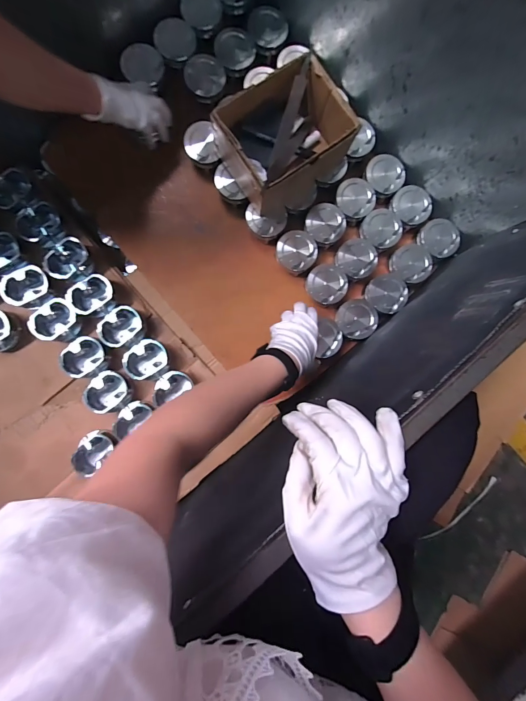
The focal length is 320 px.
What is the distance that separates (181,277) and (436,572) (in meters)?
1.14

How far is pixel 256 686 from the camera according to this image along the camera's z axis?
0.20m

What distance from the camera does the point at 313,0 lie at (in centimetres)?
52.7

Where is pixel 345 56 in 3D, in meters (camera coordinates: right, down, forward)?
(0.141, -0.505, 0.557)

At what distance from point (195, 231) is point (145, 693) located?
0.62 meters

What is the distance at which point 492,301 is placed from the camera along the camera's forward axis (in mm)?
366

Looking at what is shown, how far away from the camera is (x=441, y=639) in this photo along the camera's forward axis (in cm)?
95.7

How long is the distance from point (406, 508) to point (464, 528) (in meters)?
0.19

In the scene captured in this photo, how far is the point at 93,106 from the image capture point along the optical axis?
1.536 feet

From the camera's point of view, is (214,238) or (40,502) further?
(214,238)

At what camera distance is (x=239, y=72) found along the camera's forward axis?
1.984 ft

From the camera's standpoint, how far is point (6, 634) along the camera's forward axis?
0.13 m

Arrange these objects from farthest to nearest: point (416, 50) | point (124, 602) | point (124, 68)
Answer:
point (124, 68) > point (416, 50) > point (124, 602)

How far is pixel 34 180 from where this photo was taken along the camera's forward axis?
1.923ft

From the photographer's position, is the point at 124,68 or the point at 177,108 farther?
the point at 177,108

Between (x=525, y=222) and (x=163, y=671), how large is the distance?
2.174 ft

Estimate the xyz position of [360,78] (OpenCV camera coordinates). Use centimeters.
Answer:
(16.8, -47.1, 56.2)

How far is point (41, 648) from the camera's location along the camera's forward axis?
0.454 feet

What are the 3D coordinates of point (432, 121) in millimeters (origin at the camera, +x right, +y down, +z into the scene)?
(271, -365, 518)

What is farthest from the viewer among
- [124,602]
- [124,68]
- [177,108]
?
[177,108]

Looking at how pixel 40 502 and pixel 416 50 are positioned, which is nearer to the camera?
pixel 40 502

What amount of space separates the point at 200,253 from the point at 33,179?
1.042ft

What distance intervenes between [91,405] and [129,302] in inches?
7.99
